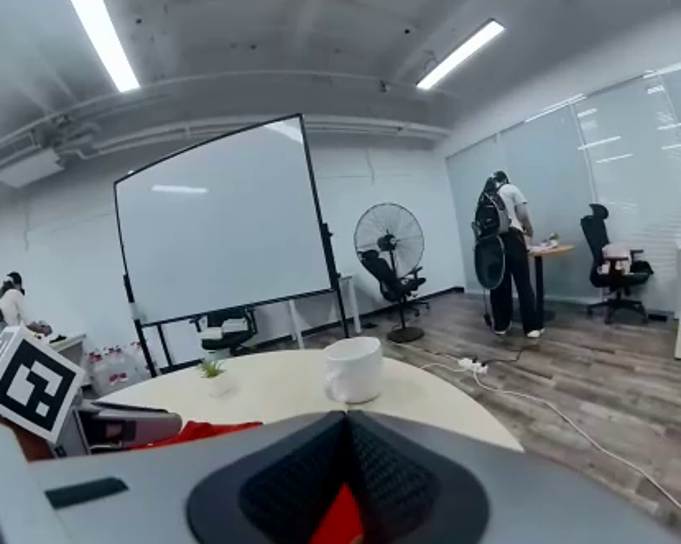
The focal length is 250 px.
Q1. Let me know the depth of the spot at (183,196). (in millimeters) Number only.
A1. 1161

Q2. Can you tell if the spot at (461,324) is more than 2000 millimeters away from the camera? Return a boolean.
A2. True

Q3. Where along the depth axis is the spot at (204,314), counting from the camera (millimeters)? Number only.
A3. 1218

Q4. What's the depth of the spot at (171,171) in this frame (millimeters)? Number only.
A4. 1150

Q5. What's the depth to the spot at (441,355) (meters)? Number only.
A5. 1.959

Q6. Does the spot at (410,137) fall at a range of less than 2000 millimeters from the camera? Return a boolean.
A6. False

